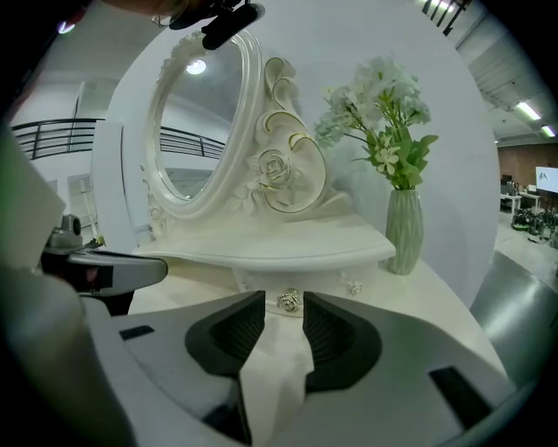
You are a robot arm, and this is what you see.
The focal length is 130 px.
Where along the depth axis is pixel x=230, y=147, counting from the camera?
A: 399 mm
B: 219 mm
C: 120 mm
B
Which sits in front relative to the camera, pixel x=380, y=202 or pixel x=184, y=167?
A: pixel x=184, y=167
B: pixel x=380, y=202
B
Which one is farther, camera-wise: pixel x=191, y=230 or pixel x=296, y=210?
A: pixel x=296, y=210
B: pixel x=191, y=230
B
